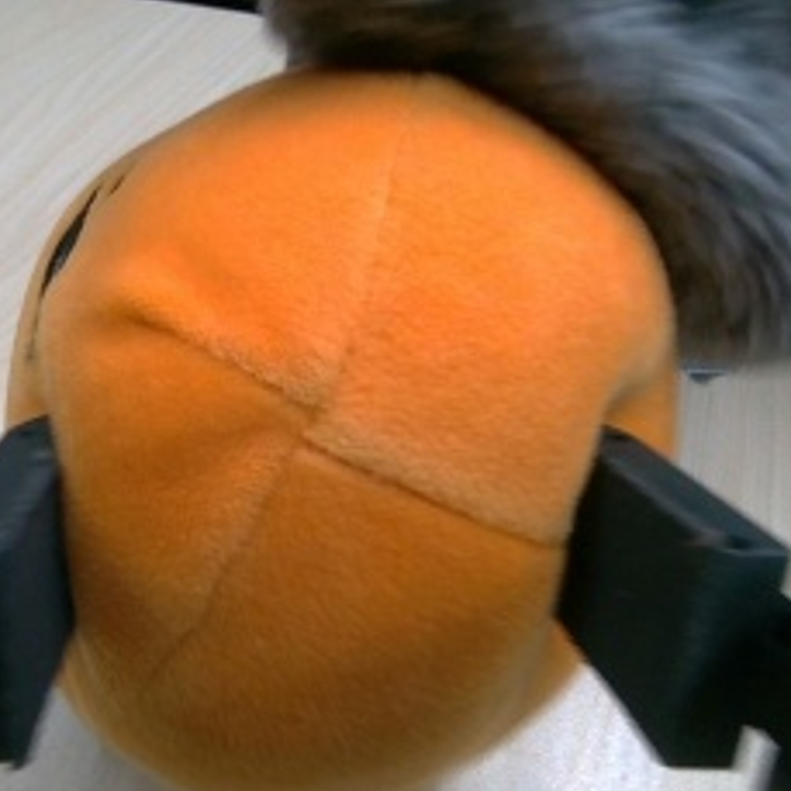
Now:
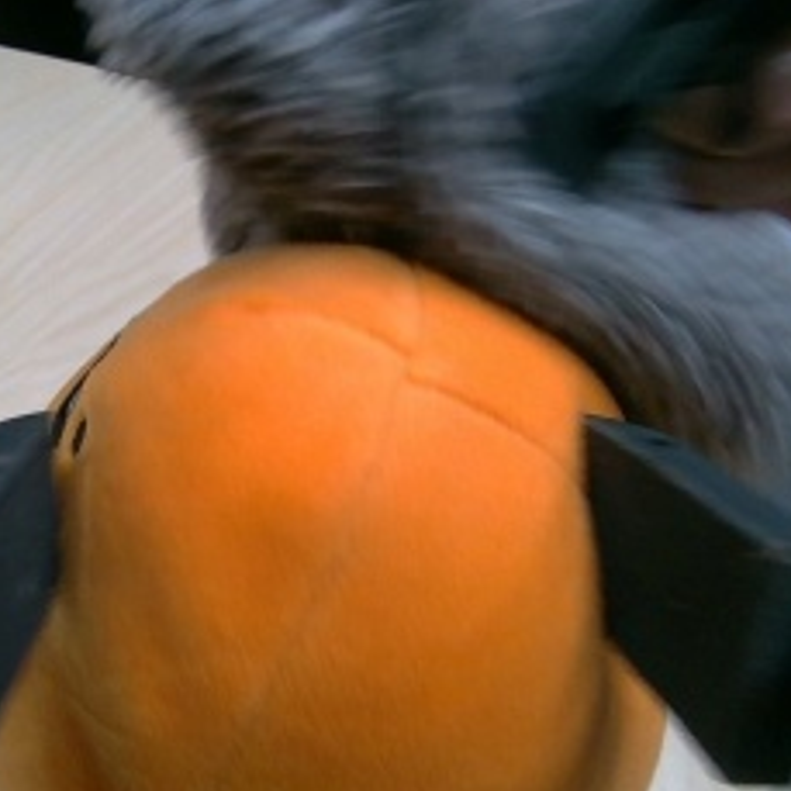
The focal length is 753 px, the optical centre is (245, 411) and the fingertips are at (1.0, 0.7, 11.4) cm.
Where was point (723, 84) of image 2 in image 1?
out of view
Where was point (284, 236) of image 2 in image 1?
[324, 63]
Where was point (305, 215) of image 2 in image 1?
[354, 36]
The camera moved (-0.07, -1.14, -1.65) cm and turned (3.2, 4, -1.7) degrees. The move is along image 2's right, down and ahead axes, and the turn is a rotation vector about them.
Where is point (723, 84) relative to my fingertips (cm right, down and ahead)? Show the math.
In image 1: out of view, so can't triangulate
Depth ~ 14.2 cm
Right of the camera ~ 9.1 cm
Down from the camera ~ -6.3 cm
From the fingertips = (right, down, depth) - fingertips = (9.1, -6.3, 14.2) - (1.0, 0.7, 11.4) = (8.1, -7.0, 2.8) cm
Is that point where the fingertips would close? no
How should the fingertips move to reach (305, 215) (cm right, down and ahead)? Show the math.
In image 1: (354, 36)
Lens distortion: small
Without the rotation = (354, 36) rotated by (-3.2, -4, 1.7) degrees = (309, 92)
Shift in y = 92 - 215 = -123 px
Pixels from centre = 92 - 411 = -319 px
Depth = (focal length * move down - pixels from centre * move ahead) / shift = (753 * (-1.14) - (-319) * (-1.65)) / (-123) = (-858.42 - 526.35) / (-123) = -1384.77 / (-123) = 11.3 cm
Right of the camera = (x - centre x) * depth / focal length = (305 - 245) * 11.3 / 753 = 0.9 cm
Down from the camera = (y - centre y) * depth / focal length = (215 - 411) * 11.3 / 753 = -2.9 cm
From the fingertips = (right, down, depth) - fingertips = (0.9, -2.9, 11.3) - (1.0, 0.7, 11.4) = (-0.1, -3.6, -0.1) cm
Is that point where the fingertips would close? no
